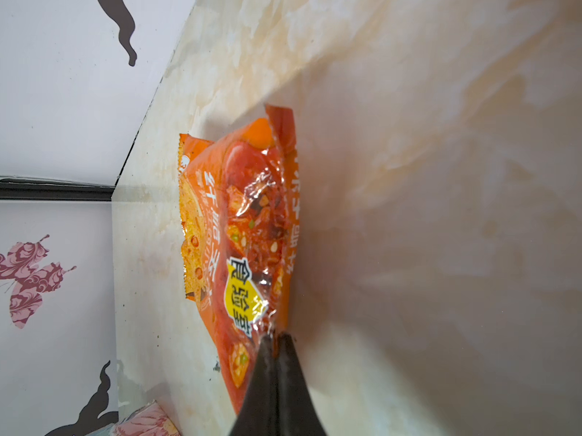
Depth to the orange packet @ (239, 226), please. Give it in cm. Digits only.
9.4
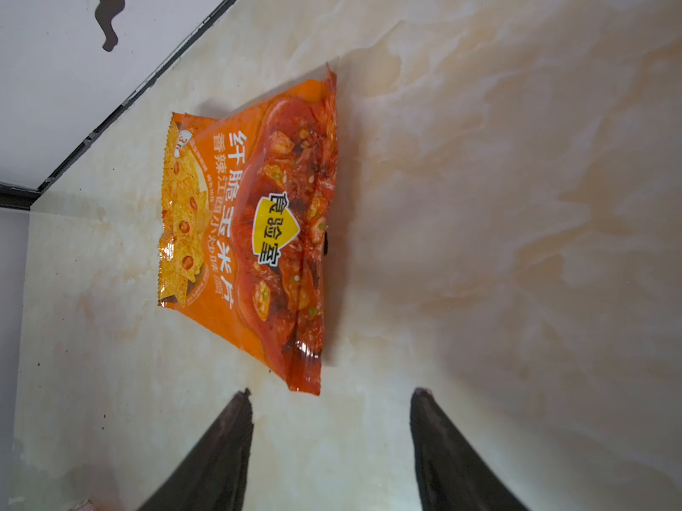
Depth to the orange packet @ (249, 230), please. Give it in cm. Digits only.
14.0
